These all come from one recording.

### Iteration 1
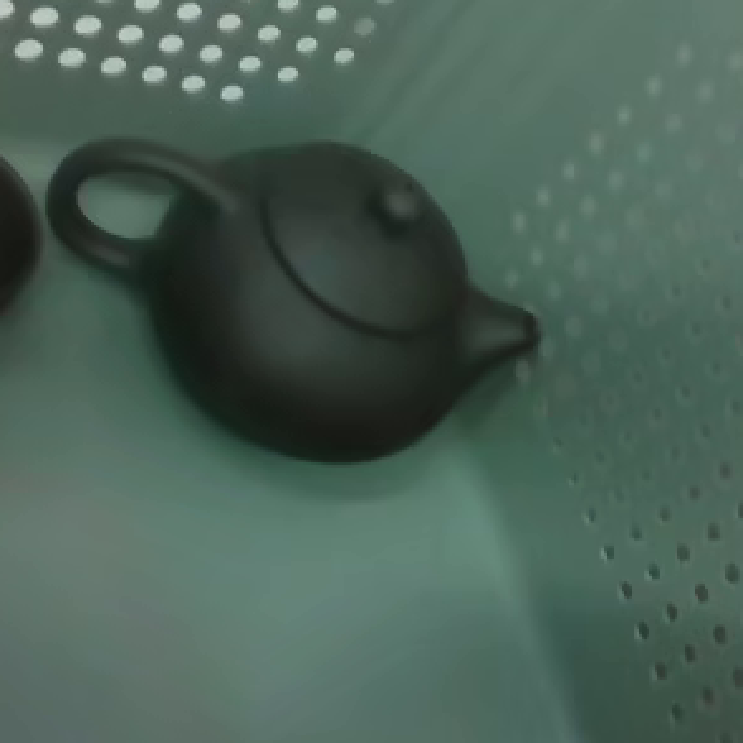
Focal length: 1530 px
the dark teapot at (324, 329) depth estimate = 34.0 cm

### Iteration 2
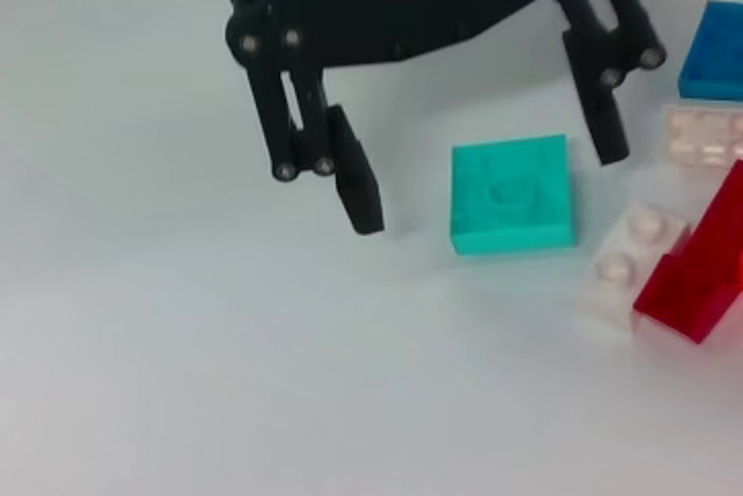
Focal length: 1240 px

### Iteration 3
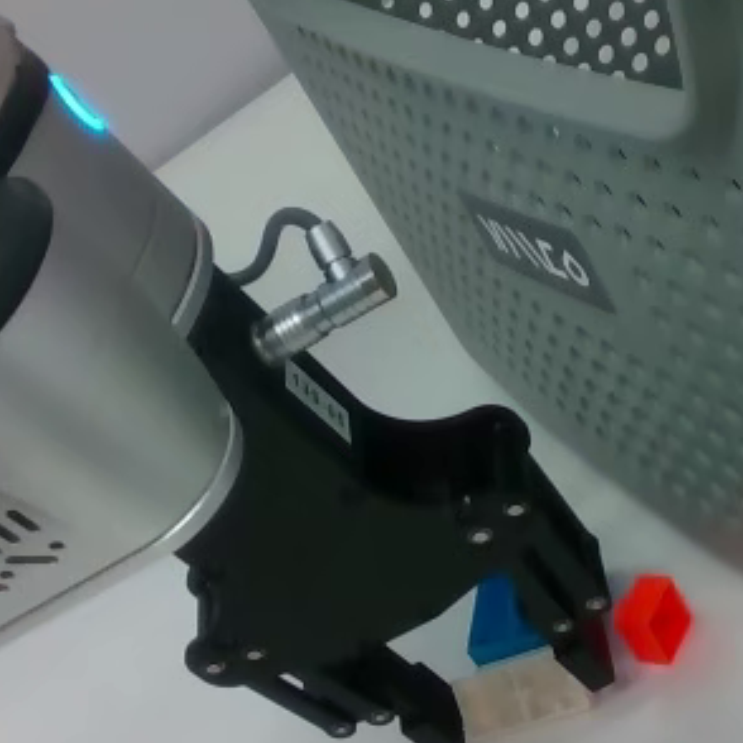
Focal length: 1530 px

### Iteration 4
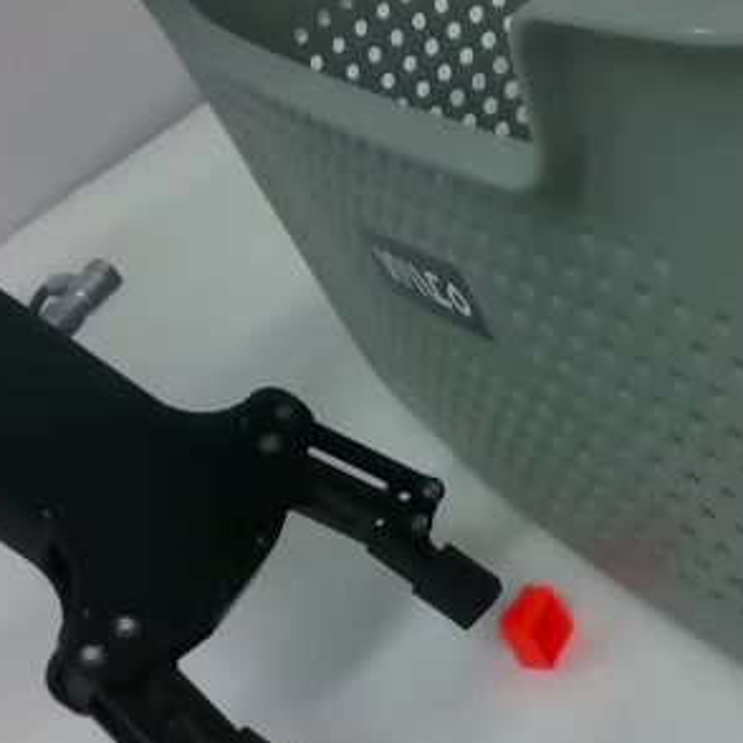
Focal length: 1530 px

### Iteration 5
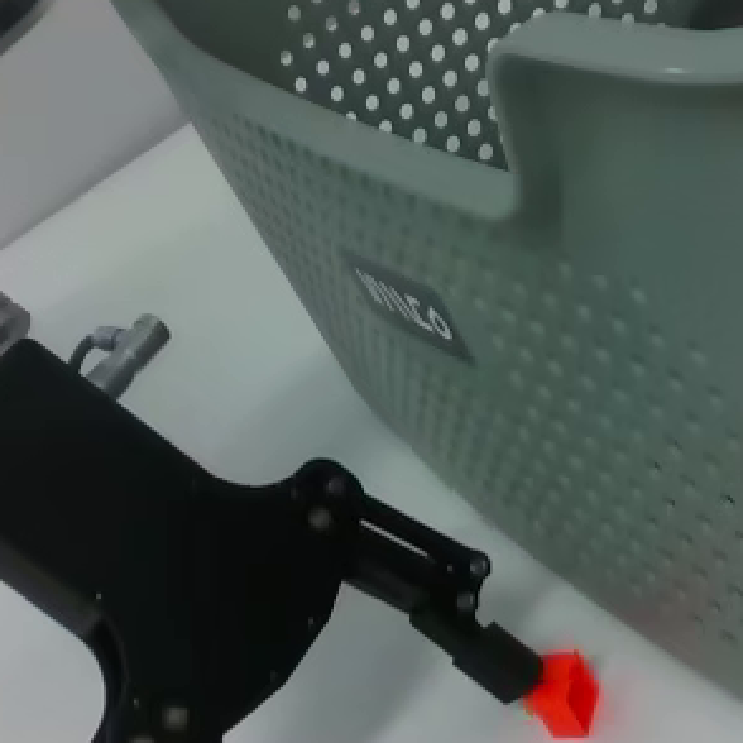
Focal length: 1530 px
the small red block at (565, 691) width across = 1.9 cm
